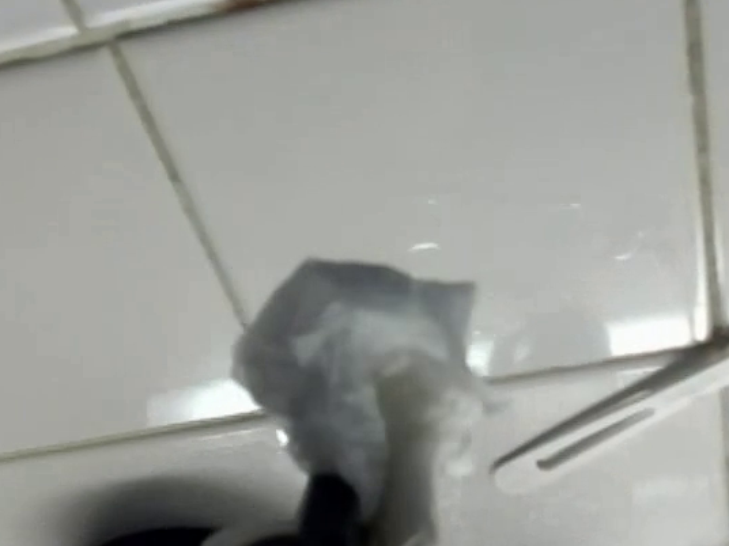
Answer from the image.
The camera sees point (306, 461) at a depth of 142 mm.
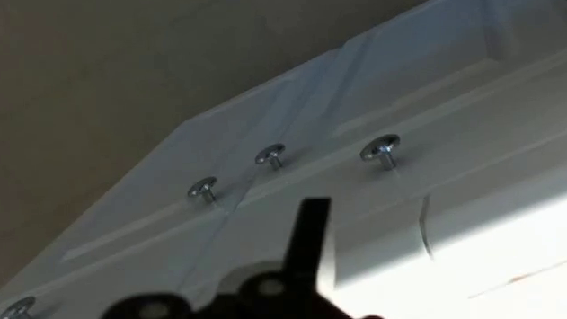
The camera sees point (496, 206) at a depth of 314 mm.
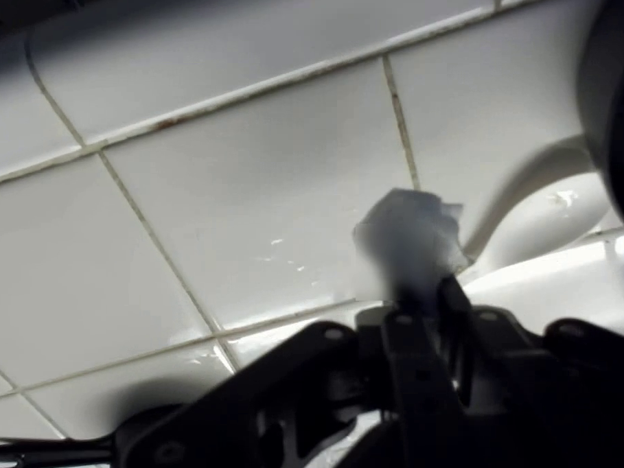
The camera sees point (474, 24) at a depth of 169 mm.
